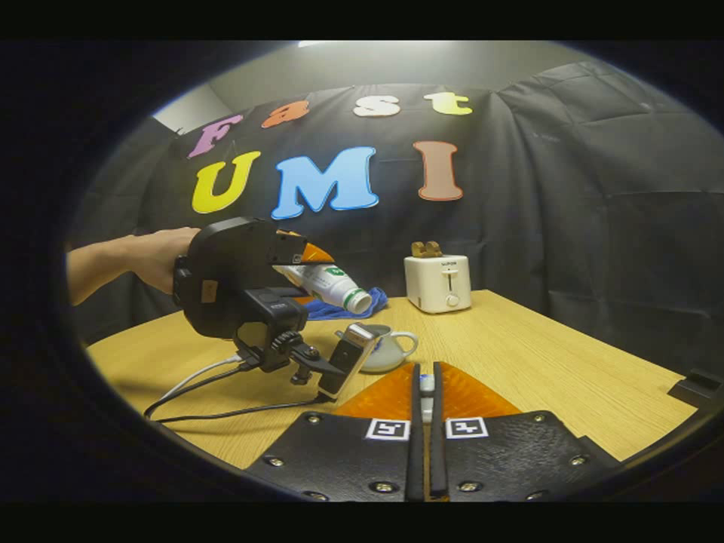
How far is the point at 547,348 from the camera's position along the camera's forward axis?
24.8 centimetres

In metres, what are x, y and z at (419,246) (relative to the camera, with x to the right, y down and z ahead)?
(0.154, -0.078, 0.628)

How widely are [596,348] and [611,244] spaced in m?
0.41

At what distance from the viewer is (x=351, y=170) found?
0.74 m

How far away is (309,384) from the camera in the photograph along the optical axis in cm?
27.3

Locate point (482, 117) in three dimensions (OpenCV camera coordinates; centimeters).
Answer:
(43.7, -72.3, 68.5)

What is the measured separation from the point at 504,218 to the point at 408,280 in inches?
15.91

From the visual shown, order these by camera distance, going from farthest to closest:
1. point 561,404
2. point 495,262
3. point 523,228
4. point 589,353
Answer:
point 495,262 > point 523,228 > point 589,353 > point 561,404

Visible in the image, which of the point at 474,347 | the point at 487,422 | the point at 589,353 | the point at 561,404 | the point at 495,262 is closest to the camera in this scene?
the point at 487,422

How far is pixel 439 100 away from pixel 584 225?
2.532 ft

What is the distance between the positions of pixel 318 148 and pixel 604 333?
1.13 m

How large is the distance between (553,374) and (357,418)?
25.5cm

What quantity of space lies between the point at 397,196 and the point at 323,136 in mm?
392

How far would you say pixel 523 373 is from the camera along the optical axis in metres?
0.21

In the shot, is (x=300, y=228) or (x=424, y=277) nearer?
(x=424, y=277)

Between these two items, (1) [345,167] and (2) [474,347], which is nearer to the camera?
(2) [474,347]

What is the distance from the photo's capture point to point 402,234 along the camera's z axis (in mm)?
752

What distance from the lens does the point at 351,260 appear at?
2.532ft

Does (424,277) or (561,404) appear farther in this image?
(424,277)

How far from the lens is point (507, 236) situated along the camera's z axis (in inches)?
26.49

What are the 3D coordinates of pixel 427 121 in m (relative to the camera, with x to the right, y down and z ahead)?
(0.211, -0.644, 0.712)

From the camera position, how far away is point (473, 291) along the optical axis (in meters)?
0.74

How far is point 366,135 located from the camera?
73.4cm
